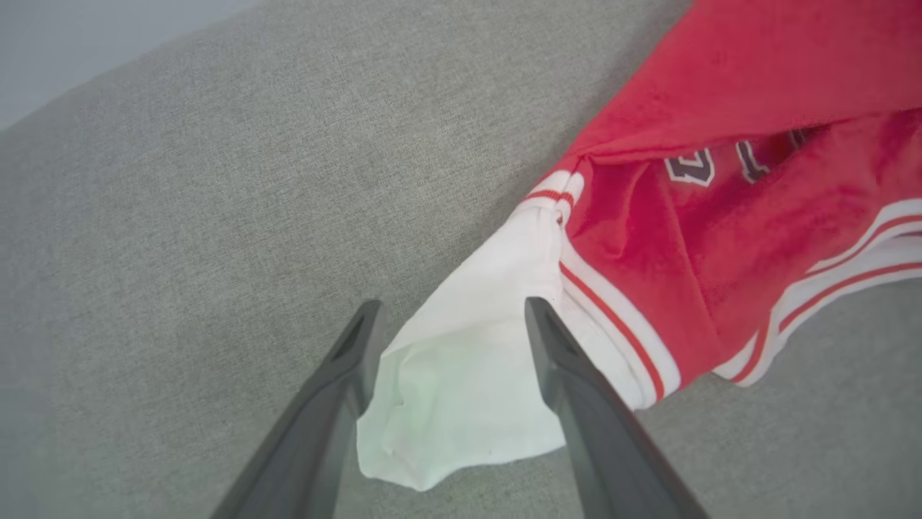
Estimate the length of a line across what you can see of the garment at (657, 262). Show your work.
True span ≈ 14.1 cm
Edge pixels: (578, 138), (732, 380)
Apparent span = sqrt((732 - 578)^2 + (380 - 138)^2) = 287 px
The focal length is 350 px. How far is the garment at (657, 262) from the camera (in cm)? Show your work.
Depth = focal length * true span / apparent span = 350 * 14.1 / 287 = 17.2 cm
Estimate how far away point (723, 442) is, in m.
0.17
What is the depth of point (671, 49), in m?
0.17
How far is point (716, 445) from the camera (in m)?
0.17
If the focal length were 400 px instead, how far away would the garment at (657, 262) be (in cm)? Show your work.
Depth = focal length * true span / apparent span = 400 * 14.1 / 287 = 19.7 cm
